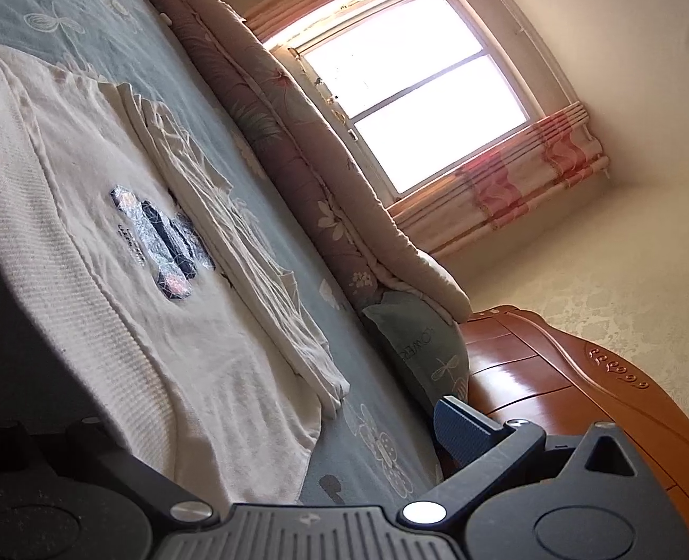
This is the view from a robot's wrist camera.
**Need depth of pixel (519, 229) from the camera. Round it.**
roughly 2.7 m

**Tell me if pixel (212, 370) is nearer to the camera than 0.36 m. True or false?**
true

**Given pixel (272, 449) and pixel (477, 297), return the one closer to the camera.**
pixel (272, 449)

